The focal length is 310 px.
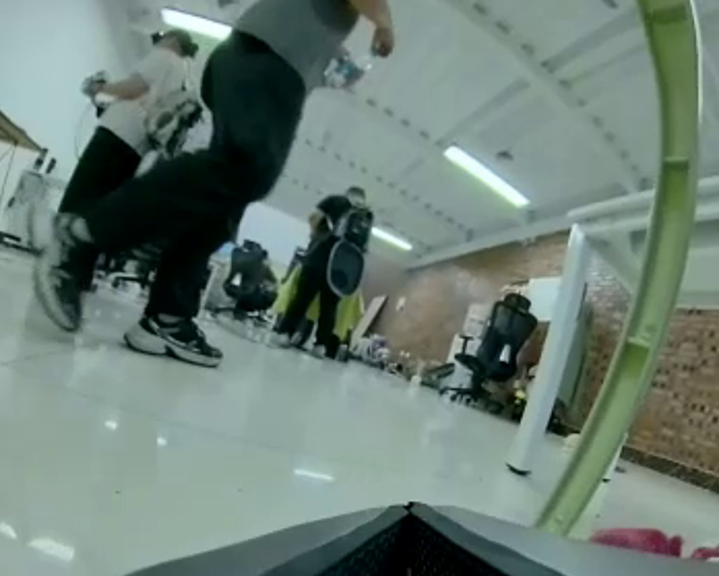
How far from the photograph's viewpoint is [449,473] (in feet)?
1.680

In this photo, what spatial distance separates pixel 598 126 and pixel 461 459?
330.1 cm

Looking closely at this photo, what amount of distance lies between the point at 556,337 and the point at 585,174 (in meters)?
3.463

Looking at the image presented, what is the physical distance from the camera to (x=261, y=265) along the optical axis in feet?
15.024

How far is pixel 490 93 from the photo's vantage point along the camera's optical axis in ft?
9.094

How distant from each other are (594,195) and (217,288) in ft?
17.434

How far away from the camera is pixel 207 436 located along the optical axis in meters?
0.369

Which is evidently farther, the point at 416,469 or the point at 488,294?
the point at 488,294

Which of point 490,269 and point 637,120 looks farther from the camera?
point 490,269

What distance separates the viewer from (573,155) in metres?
2.941

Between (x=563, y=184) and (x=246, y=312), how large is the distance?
4736 millimetres

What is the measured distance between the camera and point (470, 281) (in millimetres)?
4950

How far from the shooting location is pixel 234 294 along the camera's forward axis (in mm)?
4331

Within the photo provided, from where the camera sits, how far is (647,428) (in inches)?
66.84

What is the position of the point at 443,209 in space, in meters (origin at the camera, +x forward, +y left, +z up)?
(5.298, -1.403, 1.378)

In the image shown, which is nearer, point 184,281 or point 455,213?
point 184,281

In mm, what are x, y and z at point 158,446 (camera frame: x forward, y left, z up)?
(294, 231, -166)
